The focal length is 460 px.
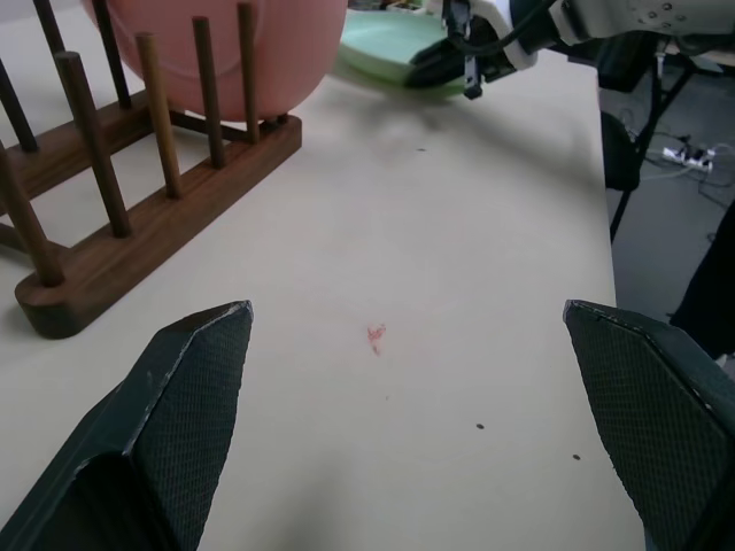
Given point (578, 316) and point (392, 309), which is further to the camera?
point (392, 309)

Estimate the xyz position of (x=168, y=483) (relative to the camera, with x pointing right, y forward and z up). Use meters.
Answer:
(-0.028, 0.063, -0.029)

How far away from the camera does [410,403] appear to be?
17.6 cm

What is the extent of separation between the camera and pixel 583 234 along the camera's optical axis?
0.280 m

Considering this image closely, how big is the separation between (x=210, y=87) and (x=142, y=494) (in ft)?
0.720

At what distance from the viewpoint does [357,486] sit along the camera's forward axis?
5.87 inches

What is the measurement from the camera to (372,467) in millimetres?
155

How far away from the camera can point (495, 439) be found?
0.550ft

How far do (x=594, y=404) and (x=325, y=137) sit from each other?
29.2 centimetres

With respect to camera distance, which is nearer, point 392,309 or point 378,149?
point 392,309

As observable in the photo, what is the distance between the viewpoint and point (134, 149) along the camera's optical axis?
294 millimetres

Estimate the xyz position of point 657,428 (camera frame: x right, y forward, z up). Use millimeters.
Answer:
(45, 70, -23)

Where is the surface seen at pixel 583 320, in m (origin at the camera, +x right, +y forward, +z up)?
(0.045, 0.093, -0.009)

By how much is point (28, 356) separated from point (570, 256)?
0.874ft

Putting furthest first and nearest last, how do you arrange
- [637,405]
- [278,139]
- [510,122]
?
[510,122], [278,139], [637,405]

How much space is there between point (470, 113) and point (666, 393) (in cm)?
37.7

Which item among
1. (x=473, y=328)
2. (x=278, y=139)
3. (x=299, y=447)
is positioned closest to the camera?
(x=299, y=447)

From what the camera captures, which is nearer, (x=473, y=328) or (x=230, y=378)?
(x=230, y=378)

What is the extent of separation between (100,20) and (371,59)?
22.8cm

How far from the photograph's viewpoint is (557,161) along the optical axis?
353 mm

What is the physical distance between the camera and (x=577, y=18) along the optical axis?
0.313 metres

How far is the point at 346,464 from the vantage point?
154 millimetres

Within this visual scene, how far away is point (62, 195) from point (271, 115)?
12.9 cm
